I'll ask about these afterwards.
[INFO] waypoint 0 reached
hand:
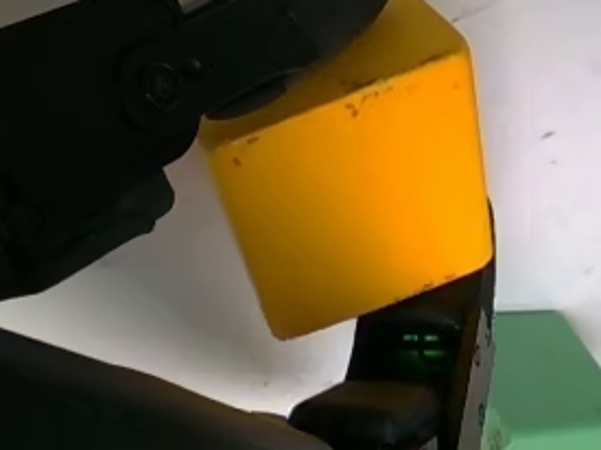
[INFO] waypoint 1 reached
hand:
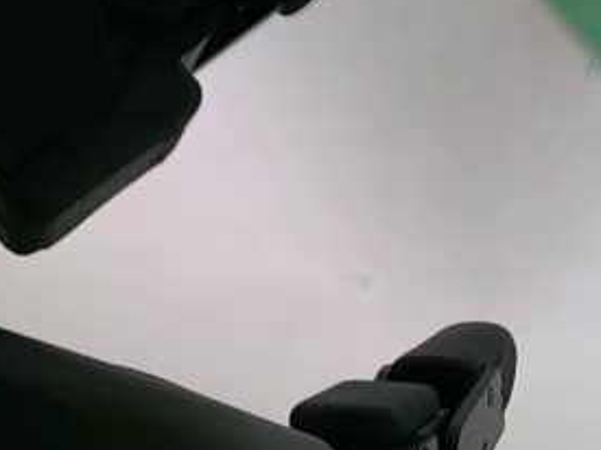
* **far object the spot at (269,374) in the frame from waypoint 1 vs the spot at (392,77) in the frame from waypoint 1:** the spot at (269,374) in the frame from waypoint 1
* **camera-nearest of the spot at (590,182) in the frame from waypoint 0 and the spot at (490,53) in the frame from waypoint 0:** the spot at (490,53) in the frame from waypoint 0
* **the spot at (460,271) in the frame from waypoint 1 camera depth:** 41.4 centimeters
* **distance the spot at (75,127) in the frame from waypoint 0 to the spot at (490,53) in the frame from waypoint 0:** 13.6 centimeters
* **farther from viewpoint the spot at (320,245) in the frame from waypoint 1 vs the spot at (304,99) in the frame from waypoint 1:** the spot at (320,245) in the frame from waypoint 1
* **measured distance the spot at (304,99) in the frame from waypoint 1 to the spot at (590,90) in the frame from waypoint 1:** 11.1 centimeters
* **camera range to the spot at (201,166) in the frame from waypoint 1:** 41.3 centimeters
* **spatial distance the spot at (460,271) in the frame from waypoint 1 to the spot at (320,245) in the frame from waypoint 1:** 7.1 centimeters
